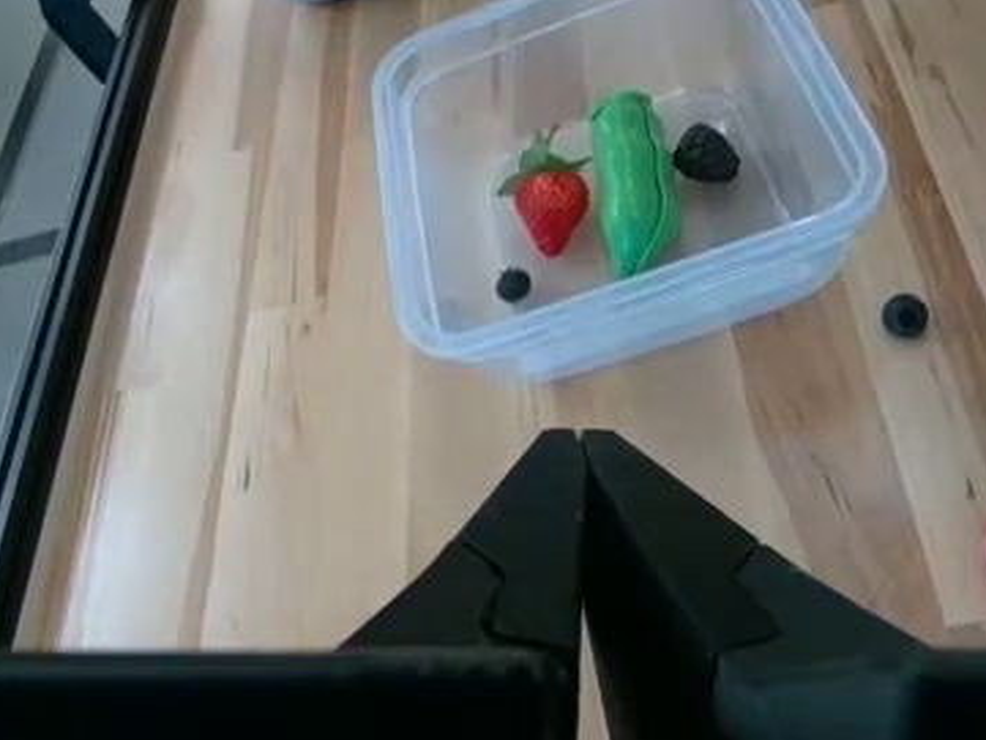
**Question:** If the strawberry at pixel (550, 192) slid into the dark berry at pixel (708, 162), which way would the dark berry at pixel (708, 162) get knocked from the camera's view, left or right?
(1) left (2) right
**Answer:** (2) right

**Question:** Which is horizontally closer to the image's left edge, the dark berry at pixel (708, 162) or the strawberry at pixel (550, 192)?
(1) the strawberry (2) the dark berry
**Answer:** (1) the strawberry

